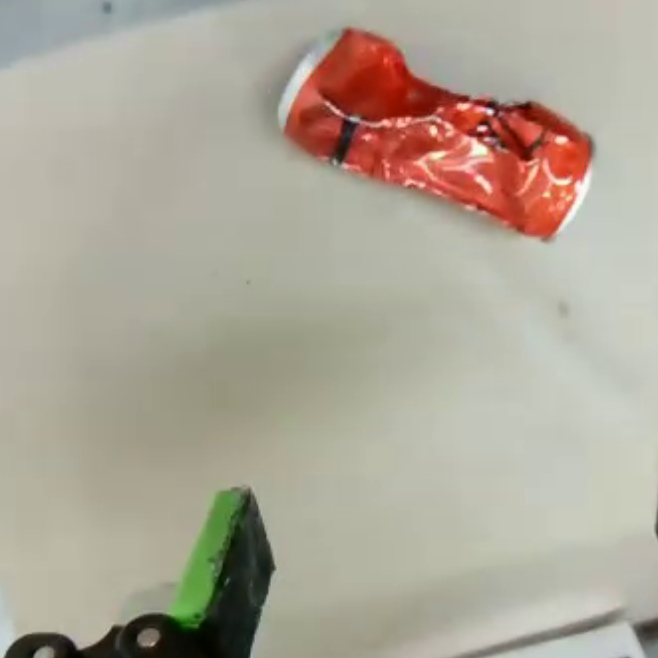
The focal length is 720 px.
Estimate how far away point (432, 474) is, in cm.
33.9
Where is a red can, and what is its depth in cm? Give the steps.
Position in the image: (438, 160)
Opposite edges: (294, 74), (584, 197)
Apparent size = √((584 - 294)² + (197 - 74)²) = 315 px
True size ≈ 12.7 cm
Depth = focal length · true size / apparent size = 720 · 12.7 / 315 = 29.0 cm
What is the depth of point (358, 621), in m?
0.347
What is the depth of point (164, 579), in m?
0.345
